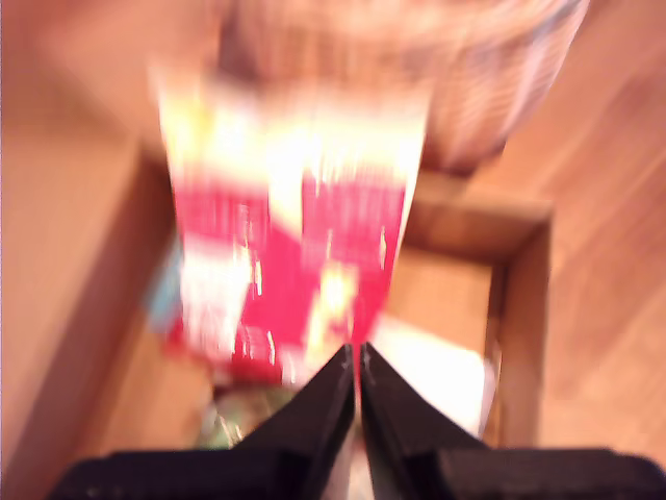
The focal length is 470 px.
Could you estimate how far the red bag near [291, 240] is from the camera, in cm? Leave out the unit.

23.3

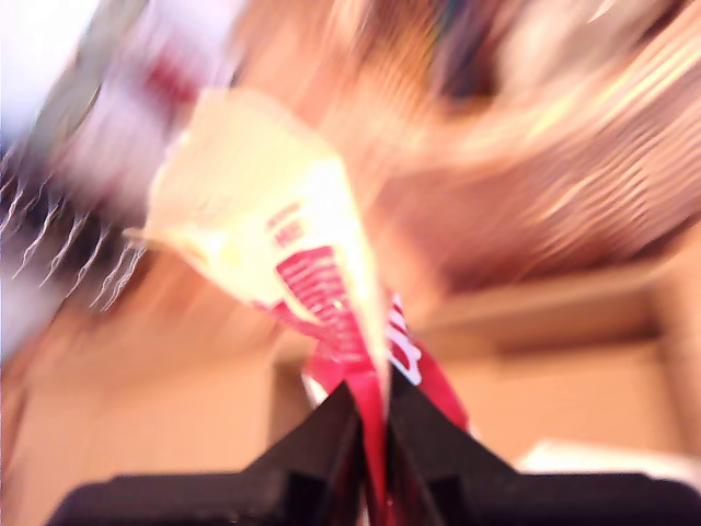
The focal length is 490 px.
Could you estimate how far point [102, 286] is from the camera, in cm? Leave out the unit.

47.9

